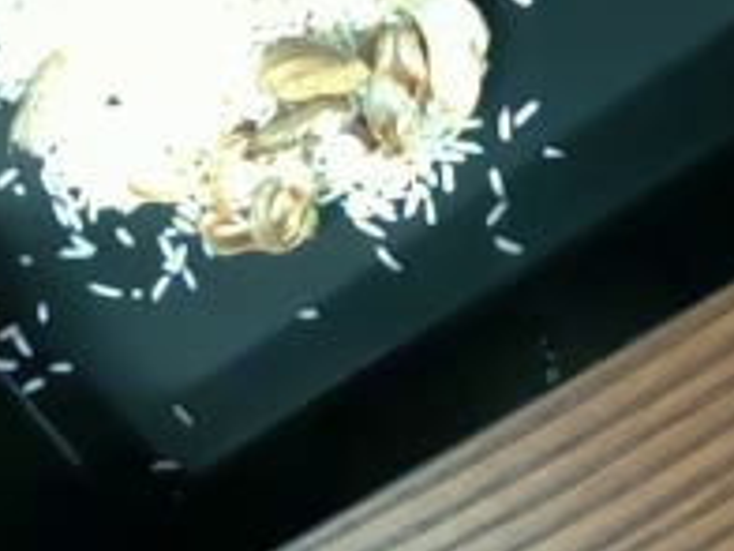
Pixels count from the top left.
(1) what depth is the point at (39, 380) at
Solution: around 28.4 centimeters
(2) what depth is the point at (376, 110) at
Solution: around 24.1 centimeters
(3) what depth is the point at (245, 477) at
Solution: around 28.0 centimeters
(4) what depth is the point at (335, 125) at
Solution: around 24.3 centimeters
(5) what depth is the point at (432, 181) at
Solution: around 25.1 centimeters
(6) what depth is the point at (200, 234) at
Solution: around 26.2 centimeters
